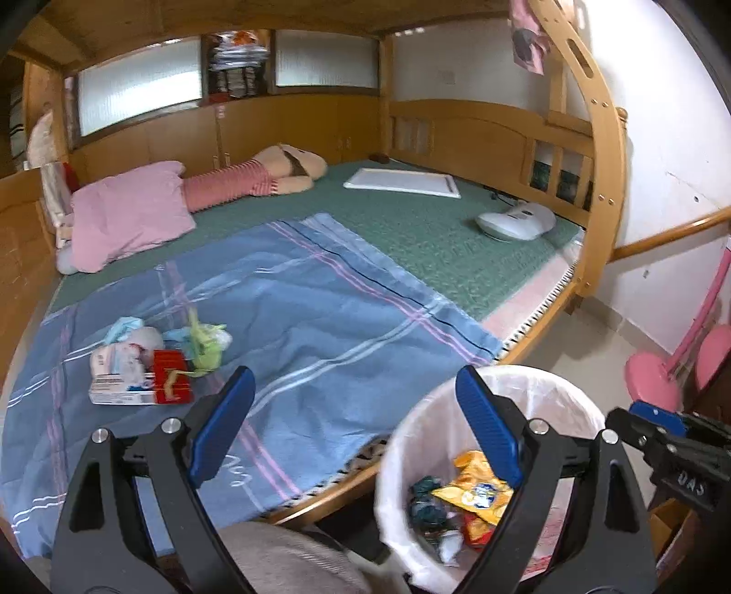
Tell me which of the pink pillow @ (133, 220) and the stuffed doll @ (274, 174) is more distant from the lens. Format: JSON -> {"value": "stuffed doll"}
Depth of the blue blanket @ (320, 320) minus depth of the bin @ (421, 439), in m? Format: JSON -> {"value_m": 0.185}
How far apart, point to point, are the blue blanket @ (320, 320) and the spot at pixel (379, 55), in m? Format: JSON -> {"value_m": 1.868}
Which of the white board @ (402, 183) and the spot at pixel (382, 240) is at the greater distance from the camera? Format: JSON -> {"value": "white board @ (402, 183)"}
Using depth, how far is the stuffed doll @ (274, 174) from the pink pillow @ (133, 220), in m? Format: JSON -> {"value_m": 0.634}
